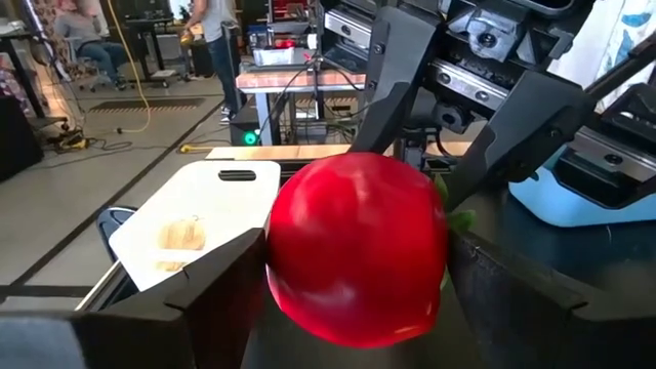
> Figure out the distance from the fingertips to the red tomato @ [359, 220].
About 19 millimeters
